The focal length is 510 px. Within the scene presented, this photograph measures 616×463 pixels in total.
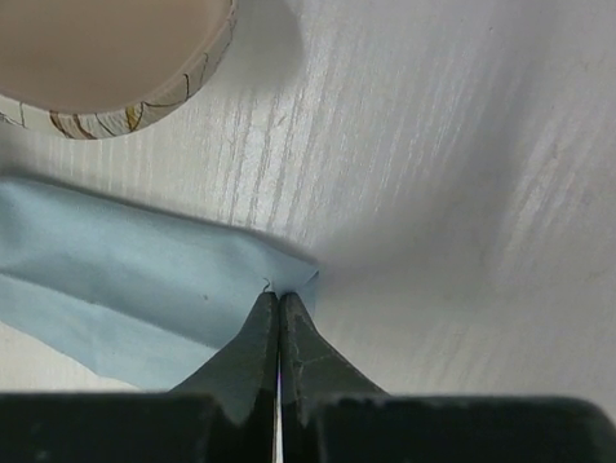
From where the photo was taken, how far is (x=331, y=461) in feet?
0.107

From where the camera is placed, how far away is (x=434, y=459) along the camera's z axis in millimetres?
32

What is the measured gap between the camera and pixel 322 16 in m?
0.127

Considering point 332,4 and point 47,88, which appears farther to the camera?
point 332,4

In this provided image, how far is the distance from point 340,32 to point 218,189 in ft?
0.182

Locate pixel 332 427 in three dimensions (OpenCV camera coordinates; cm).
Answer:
(0.2, 1.3, 3.4)

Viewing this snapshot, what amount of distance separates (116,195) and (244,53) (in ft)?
0.207

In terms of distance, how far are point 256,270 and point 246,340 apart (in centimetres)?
5.0

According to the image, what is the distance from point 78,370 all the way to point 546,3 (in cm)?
19.3

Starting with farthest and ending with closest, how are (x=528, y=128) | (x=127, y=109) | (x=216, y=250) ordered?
1. (x=216, y=250)
2. (x=528, y=128)
3. (x=127, y=109)

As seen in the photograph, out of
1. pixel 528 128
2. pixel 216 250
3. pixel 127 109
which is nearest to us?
pixel 127 109

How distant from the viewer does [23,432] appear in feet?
0.104

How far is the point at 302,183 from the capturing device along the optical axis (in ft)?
0.467

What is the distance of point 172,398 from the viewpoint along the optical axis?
0.034m

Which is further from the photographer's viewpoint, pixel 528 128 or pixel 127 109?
pixel 528 128

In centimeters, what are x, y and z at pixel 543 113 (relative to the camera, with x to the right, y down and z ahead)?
(5.5, -2.8, 12.1)

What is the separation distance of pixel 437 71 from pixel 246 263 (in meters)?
0.075

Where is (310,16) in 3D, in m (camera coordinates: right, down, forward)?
(0.001, -0.054, 0.128)

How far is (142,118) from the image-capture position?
99 millimetres

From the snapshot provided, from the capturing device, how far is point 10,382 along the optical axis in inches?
8.07

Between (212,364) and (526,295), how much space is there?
0.289 feet

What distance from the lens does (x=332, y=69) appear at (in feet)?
0.428

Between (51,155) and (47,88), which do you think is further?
(51,155)
